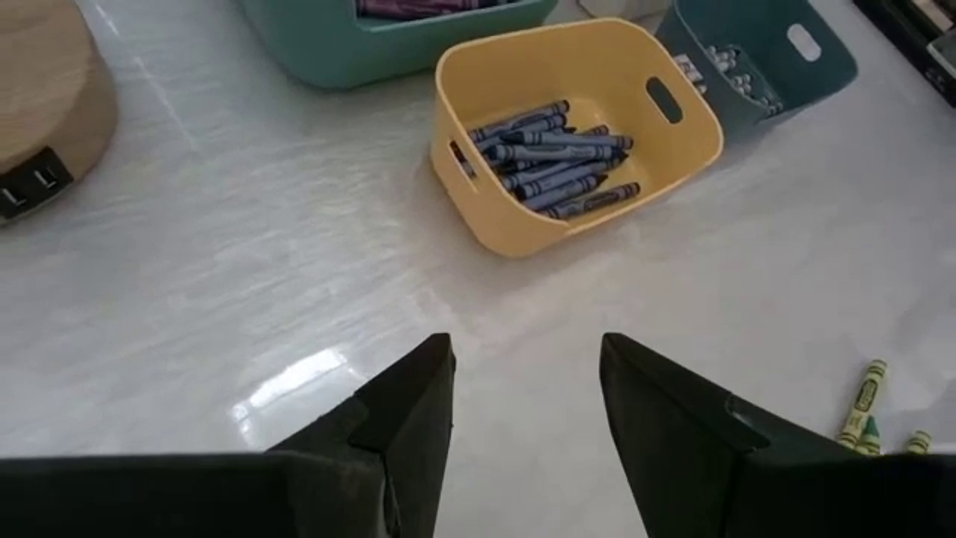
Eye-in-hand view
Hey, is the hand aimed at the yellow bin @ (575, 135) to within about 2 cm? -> no
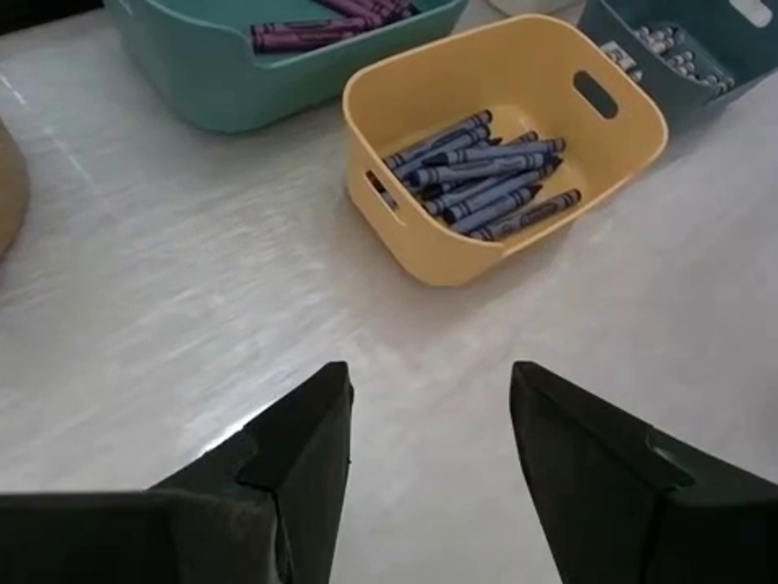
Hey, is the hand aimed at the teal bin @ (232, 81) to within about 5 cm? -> no
